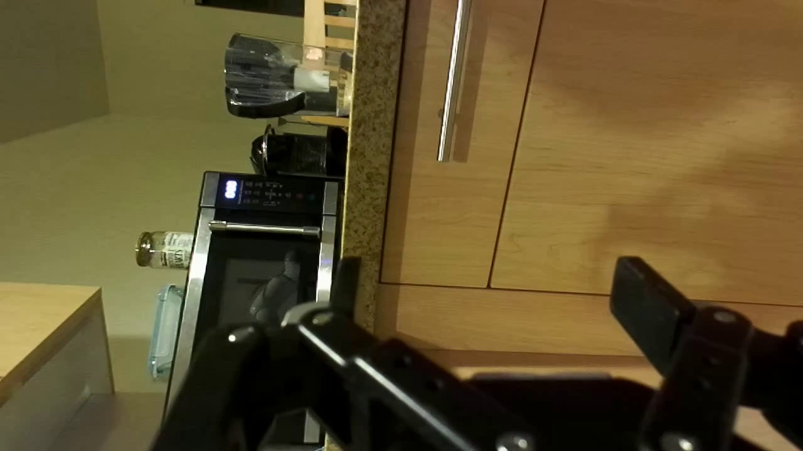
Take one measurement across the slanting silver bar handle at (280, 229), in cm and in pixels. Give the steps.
Actual span ≈ 21.0 cm
Opposite edges: (209, 225), (320, 232)
Span in the image = √((320 − 209)² + (232 − 225)²) = 111 px
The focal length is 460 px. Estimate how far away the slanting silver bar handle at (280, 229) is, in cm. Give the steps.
Distance from the camera = focal length × actual span ÷ span in the image = 460 × 21.0 ÷ 111 = 87.0 cm
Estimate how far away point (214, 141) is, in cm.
403.3
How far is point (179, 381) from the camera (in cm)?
82.4
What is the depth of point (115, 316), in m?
1.711
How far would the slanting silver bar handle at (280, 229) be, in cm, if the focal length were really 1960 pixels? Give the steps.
Distance from the camera = focal length × actual span ÷ span in the image = 1960 × 21.0 ÷ 111 = 370.8 cm
